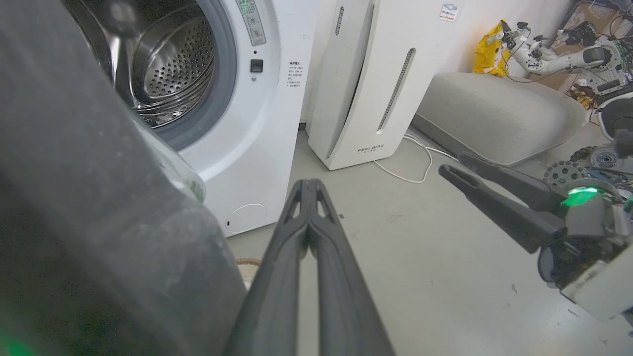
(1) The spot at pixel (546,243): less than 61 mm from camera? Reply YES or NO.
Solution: NO
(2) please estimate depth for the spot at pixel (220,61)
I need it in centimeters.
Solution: 38.5 cm
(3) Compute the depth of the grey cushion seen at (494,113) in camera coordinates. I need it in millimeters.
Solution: 988 mm
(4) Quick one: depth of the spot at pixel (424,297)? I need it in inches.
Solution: 26.2 in
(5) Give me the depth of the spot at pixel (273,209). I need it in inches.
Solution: 26.4 in
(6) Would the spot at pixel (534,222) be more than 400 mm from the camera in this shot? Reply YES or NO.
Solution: NO
